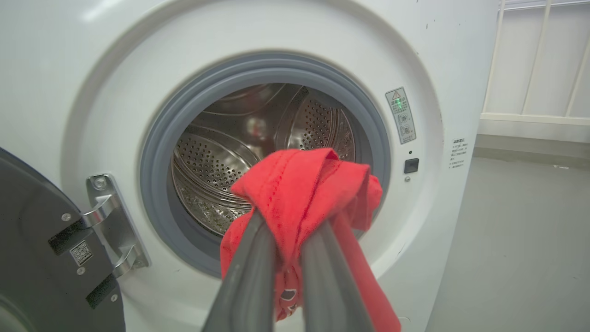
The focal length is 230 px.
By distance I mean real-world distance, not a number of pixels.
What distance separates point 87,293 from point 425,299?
57.3 cm

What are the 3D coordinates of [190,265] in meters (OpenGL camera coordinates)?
(-0.154, -0.157, -0.337)

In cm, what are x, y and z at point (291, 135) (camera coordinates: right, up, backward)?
(-0.9, 7.7, -72.7)

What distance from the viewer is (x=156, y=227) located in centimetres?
30.0

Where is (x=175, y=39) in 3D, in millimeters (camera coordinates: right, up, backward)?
(-120, 121, -229)

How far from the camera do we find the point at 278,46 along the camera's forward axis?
0.252m

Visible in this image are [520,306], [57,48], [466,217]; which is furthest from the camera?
[466,217]

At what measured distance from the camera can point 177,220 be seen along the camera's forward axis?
31.3cm

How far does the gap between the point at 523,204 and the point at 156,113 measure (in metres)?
1.320

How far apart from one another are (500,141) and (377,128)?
1.637m

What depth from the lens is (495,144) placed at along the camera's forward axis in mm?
1390

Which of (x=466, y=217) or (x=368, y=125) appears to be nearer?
(x=368, y=125)

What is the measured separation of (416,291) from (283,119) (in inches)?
21.17

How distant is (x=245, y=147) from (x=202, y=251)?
40.8cm

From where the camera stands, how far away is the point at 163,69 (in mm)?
237

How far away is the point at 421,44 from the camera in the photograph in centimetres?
26.7

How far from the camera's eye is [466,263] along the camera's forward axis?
71.4 centimetres

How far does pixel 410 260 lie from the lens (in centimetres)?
40.9

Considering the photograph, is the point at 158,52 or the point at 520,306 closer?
the point at 158,52

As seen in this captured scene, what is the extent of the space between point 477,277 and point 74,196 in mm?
951

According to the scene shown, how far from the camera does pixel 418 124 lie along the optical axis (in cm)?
32.9

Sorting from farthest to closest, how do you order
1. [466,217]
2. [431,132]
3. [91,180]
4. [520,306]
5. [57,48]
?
[466,217] → [520,306] → [431,132] → [91,180] → [57,48]

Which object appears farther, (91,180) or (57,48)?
(91,180)
